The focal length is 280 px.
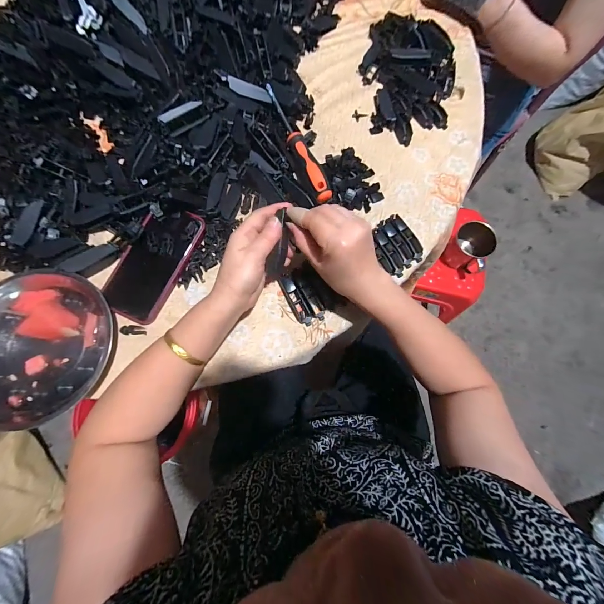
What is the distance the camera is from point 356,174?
1.358 ft

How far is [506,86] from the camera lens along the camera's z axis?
2.176 feet

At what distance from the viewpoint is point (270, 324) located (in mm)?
375

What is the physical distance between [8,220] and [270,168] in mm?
367

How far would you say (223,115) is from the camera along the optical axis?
406mm

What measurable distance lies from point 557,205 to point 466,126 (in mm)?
1046

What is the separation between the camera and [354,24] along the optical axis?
19.71 inches

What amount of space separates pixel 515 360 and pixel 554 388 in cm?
18.2

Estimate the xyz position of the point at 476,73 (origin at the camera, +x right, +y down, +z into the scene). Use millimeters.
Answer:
(298, -391, 478)

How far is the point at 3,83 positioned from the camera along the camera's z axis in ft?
1.39

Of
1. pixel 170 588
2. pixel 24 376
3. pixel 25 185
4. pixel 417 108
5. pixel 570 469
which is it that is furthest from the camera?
pixel 570 469

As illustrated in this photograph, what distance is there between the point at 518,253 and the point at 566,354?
0.44 metres

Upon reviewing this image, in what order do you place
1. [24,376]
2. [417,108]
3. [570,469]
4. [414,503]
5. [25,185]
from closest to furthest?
[414,503] → [24,376] → [25,185] → [417,108] → [570,469]

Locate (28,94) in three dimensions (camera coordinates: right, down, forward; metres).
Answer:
(-0.399, -0.303, 0.407)

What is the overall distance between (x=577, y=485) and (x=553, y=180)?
1.16 metres

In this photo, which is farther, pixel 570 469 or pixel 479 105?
pixel 570 469

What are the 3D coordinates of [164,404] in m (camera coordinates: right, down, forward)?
(-0.150, 0.112, 0.306)

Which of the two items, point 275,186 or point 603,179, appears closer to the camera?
point 275,186

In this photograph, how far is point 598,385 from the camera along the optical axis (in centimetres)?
106.3

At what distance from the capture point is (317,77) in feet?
1.56

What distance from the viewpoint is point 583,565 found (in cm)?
18.8

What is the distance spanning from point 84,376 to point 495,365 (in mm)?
1306
